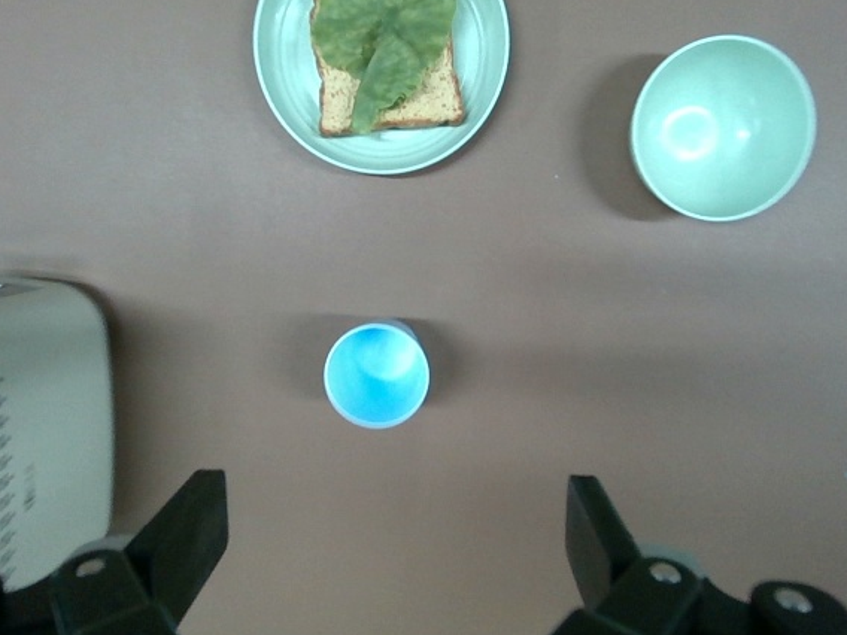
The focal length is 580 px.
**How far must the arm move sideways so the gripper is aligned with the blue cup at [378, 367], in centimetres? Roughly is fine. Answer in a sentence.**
With respect to the gripper tips, the lateral displacement of the blue cup at [378, 367] is 4 centimetres to the left.

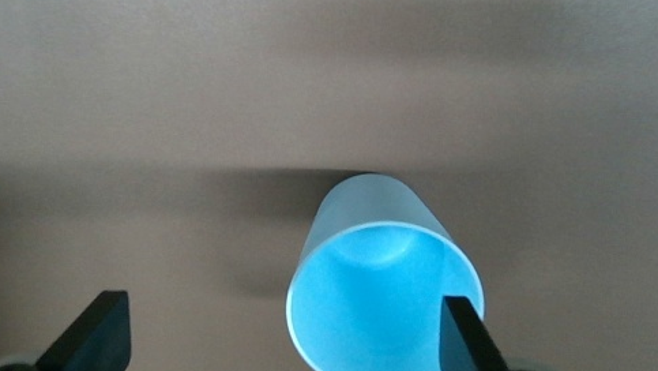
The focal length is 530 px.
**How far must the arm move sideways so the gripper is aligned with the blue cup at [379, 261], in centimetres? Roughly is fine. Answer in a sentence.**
With respect to the gripper tips, the lateral displacement of the blue cup at [379, 261] is 4 centimetres to the right.

